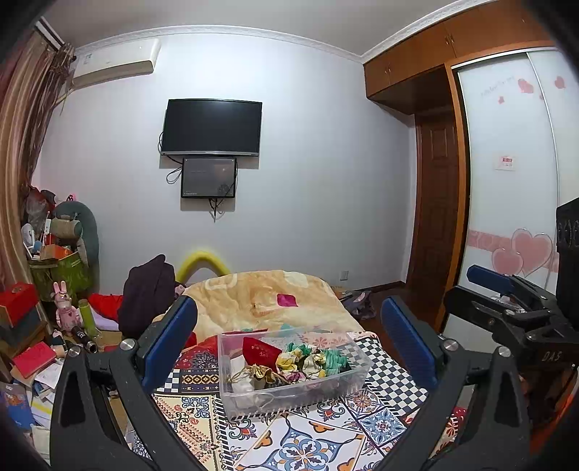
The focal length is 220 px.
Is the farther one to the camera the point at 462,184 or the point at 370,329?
the point at 370,329

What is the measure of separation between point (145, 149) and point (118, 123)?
0.374 metres

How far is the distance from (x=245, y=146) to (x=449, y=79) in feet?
5.298

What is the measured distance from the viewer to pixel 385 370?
381 mm

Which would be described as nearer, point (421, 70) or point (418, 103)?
point (421, 70)

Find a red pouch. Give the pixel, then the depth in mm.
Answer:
[259,350], 342 mm

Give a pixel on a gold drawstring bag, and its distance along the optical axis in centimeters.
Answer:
(259, 373), 30.0 centimeters

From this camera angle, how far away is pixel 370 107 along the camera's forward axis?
1931 millimetres

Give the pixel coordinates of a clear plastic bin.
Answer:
(290,366)

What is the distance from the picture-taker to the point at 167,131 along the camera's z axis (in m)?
1.311

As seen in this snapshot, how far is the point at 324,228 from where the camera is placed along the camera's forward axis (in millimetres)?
1958

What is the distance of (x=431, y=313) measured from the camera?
1.795 m

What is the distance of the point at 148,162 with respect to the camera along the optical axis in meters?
1.363

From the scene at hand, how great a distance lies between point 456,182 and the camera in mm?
1674

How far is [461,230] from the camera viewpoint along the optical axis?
1.114 m

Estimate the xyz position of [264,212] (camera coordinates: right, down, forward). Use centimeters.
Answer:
(-20.1, -17.2, 174.5)

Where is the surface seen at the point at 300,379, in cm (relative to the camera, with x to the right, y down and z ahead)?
(1.7, 23.9, 30.8)

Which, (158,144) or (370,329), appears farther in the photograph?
(370,329)

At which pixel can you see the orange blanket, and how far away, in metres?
[268,297], 0.918 metres

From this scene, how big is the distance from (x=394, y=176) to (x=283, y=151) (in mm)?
1268

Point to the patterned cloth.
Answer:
(304, 446)

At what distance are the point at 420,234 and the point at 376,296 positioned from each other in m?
0.845
